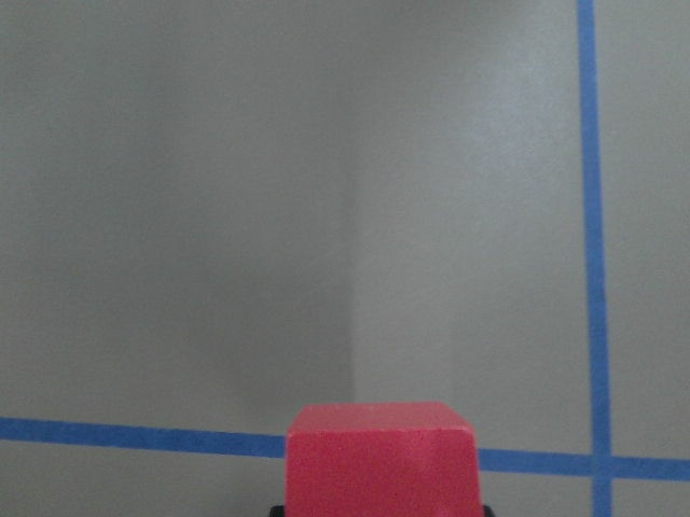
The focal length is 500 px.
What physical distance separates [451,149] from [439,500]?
0.596 feet

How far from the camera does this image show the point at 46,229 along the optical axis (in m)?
0.25

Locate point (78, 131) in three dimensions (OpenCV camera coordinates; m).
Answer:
(-0.140, -0.068, 0.263)

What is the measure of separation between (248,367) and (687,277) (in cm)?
22.7

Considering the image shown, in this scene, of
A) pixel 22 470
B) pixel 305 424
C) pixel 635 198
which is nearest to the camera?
pixel 305 424

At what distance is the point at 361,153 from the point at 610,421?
0.595ft

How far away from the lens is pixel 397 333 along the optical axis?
0.25 meters

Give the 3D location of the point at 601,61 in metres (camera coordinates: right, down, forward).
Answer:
(0.143, -0.111, 0.278)

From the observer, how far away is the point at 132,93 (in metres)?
0.27

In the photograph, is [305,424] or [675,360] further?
[675,360]

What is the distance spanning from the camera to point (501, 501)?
23.3cm

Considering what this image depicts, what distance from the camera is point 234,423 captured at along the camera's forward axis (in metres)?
0.24

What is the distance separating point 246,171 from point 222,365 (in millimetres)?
99

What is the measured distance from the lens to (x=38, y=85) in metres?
0.27

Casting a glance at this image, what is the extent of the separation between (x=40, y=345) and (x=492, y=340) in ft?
0.72

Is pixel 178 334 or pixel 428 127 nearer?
pixel 178 334

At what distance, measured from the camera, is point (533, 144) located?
26.8cm

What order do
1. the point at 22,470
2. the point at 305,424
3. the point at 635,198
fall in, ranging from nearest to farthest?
1. the point at 305,424
2. the point at 22,470
3. the point at 635,198

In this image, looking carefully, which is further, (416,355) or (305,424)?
(416,355)

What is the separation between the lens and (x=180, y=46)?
274 millimetres

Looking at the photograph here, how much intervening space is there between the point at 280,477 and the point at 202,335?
3.02 inches

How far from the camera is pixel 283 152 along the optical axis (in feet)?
0.86

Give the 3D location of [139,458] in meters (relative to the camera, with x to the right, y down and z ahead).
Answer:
(-0.096, 0.092, 0.233)
